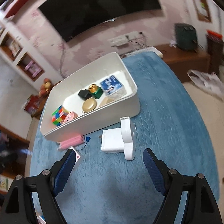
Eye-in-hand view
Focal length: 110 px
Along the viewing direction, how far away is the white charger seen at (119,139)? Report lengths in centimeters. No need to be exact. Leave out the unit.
22
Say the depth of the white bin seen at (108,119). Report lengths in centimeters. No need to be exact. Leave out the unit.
25
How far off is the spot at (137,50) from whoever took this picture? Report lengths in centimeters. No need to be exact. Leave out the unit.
106
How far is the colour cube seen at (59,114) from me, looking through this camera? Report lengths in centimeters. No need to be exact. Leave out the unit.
32
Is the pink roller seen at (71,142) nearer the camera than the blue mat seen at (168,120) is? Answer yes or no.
no
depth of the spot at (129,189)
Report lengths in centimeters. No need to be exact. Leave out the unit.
17
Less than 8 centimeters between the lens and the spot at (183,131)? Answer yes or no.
no
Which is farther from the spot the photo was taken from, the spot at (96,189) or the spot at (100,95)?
spot at (100,95)
